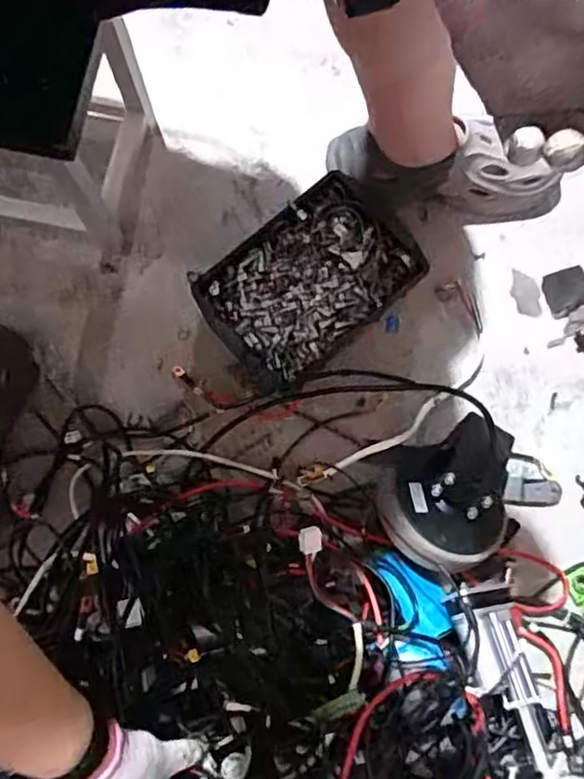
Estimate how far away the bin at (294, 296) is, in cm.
80.0
